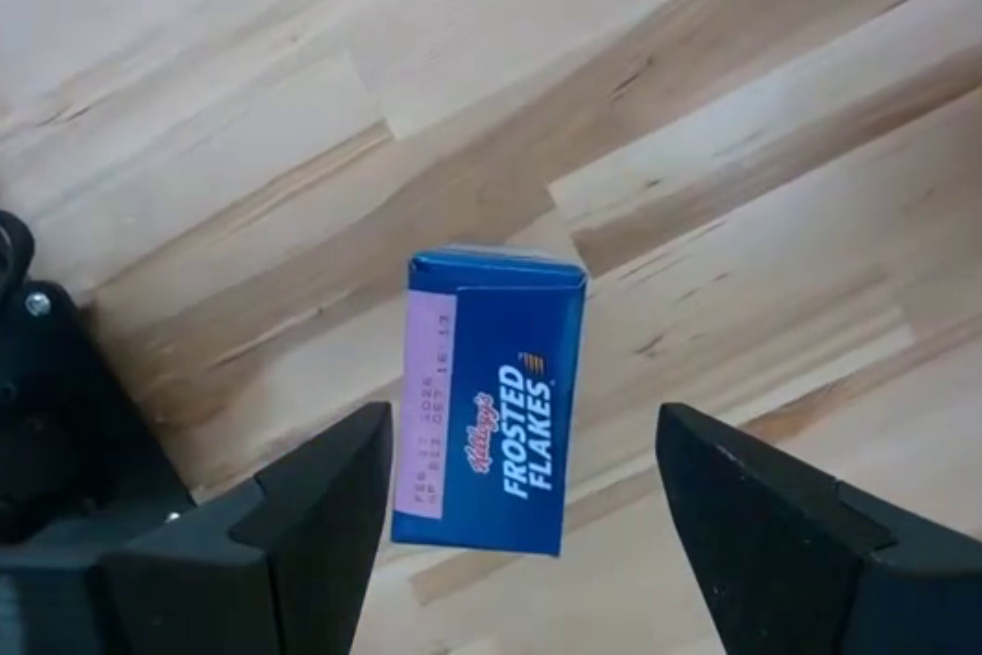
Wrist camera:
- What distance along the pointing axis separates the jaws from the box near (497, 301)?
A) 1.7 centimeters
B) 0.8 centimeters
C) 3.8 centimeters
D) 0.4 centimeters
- C
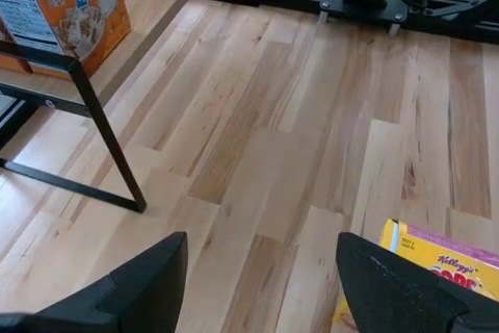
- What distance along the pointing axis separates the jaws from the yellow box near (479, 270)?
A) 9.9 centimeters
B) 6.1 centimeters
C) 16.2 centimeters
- B
